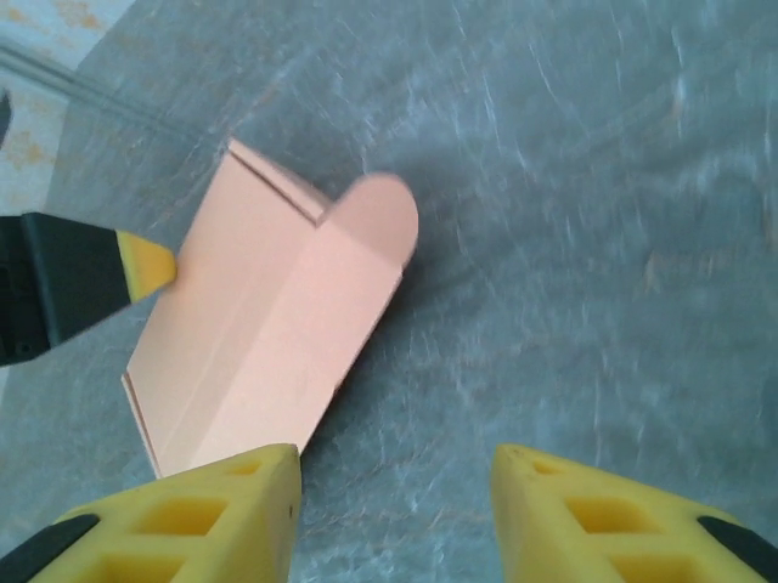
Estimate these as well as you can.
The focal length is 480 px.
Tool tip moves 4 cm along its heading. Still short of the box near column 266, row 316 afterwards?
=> Yes
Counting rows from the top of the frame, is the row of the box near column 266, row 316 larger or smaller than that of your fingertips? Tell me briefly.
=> The row number is smaller for the box near column 266, row 316.
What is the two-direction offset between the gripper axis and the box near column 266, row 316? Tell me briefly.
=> Go 52 mm to the left and 23 mm down.
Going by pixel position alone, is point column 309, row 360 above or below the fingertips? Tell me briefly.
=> Point column 309, row 360 appears above the fingertips in the photo.
